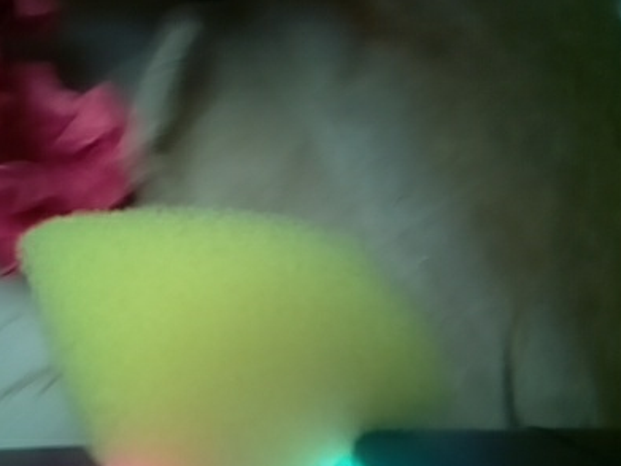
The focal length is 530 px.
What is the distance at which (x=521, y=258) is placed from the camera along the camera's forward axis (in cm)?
14.5

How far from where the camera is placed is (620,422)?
14.3 cm

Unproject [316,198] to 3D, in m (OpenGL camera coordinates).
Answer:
(0.002, 0.009, -0.133)

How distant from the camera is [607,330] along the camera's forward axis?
148mm

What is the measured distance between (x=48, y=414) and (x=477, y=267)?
110 mm

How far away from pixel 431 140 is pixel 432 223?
0.073 ft

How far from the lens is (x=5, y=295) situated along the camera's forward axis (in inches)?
4.39

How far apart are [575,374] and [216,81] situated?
11.8 cm

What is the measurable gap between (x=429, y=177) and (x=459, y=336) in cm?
4.1

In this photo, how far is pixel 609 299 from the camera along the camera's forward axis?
0.493 feet

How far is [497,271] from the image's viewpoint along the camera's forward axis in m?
0.142

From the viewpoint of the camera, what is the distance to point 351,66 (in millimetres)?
144

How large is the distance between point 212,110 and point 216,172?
1.6cm

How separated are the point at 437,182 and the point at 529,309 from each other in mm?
40

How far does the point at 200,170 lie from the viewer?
12.7cm

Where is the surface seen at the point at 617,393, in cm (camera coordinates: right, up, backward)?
(8.1, -4.2, -14.4)

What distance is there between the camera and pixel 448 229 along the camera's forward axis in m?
0.141

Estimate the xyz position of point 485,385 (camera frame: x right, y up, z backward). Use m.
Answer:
(0.043, -0.037, -0.133)
